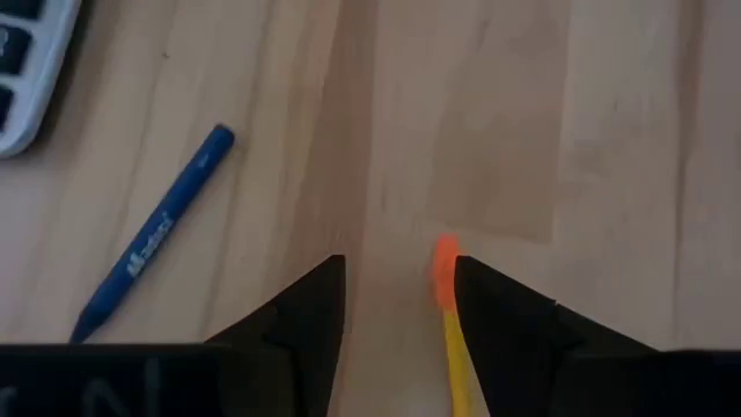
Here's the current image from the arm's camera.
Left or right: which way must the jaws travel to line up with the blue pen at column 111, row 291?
left
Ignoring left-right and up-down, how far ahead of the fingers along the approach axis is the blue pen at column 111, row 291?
0.010 m
